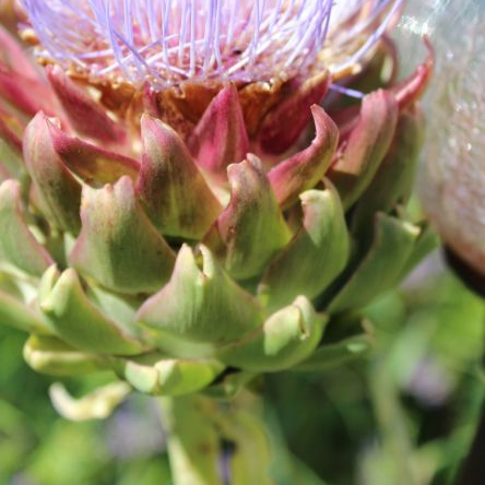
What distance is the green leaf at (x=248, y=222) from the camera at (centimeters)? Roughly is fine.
30

